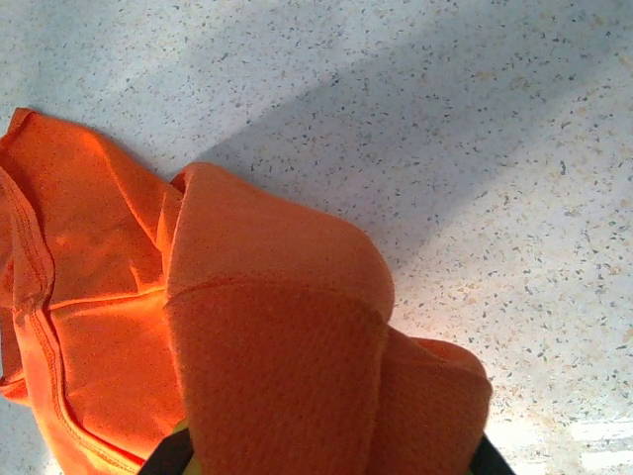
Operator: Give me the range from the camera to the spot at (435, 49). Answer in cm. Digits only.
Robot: 24.1
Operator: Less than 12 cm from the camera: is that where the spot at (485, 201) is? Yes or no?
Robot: no
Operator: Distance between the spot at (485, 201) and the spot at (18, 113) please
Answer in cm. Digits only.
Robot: 44.8
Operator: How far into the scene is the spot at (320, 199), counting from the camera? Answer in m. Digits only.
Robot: 0.269
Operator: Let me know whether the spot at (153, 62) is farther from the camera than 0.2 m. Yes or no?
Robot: yes
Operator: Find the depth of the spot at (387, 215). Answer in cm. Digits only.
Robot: 25.0
